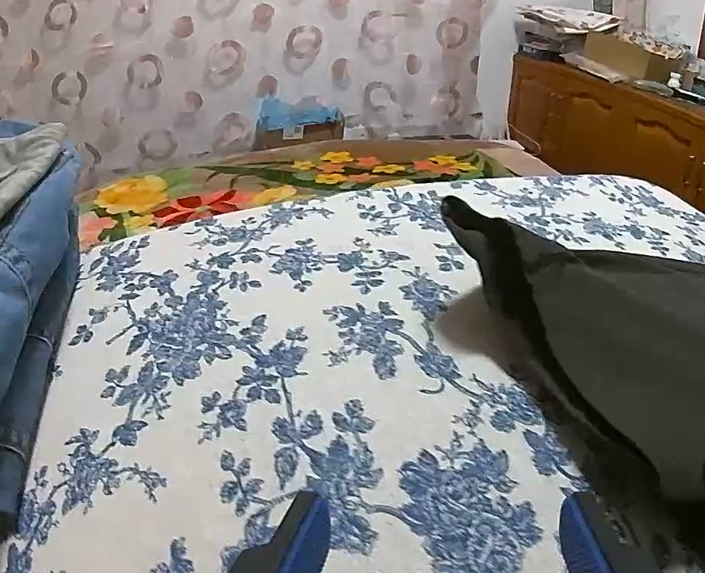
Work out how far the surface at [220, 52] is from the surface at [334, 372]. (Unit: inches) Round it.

75

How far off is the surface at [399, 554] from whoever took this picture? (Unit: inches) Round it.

6

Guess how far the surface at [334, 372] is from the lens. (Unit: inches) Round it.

9

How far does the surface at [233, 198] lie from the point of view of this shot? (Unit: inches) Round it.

44

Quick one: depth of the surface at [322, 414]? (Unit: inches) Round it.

8

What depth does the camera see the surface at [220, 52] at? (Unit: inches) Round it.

69

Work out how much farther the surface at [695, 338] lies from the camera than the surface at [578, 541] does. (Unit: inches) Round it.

5

